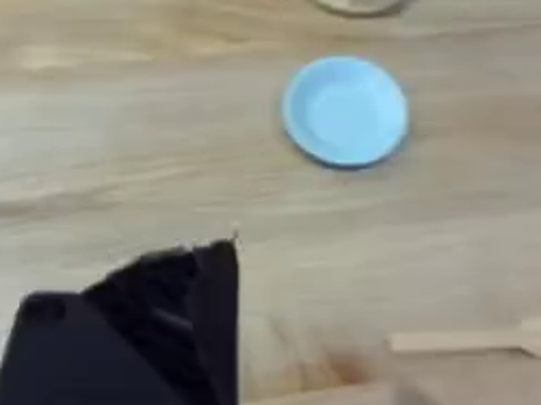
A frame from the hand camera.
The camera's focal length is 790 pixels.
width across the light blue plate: 8.2 centimeters.
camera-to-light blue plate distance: 50.9 centimeters.
